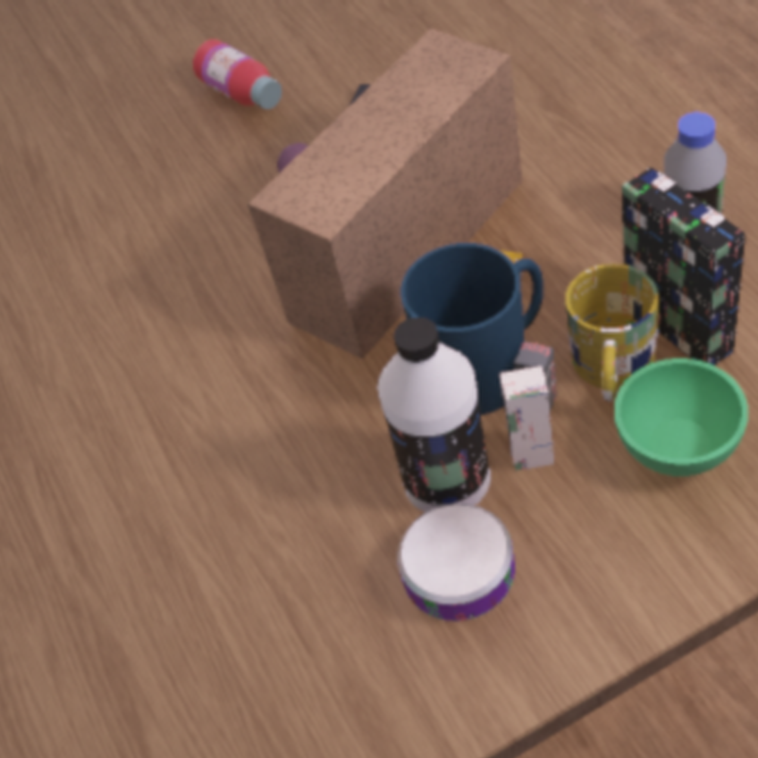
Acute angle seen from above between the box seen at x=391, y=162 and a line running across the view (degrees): 53
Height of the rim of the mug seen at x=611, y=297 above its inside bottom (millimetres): 72
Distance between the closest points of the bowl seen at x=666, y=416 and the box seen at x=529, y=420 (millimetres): 50
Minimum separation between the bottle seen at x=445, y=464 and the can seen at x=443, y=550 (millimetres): 10
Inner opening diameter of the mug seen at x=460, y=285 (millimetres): 86
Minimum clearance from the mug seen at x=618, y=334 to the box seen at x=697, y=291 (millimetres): 9
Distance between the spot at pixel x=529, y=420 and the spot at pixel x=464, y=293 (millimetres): 146
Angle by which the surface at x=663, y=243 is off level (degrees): 90
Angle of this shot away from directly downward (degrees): 40
